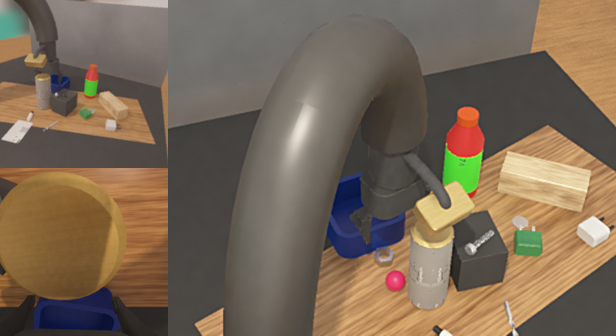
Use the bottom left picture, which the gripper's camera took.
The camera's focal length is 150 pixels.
camera-to-tray at <76, 316> distance: 23.8 cm.
viewer distance to the can at <59, 235>: 5.3 cm.
est. distance the tray at <76, 316> to the can at <59, 235>: 21.5 cm.
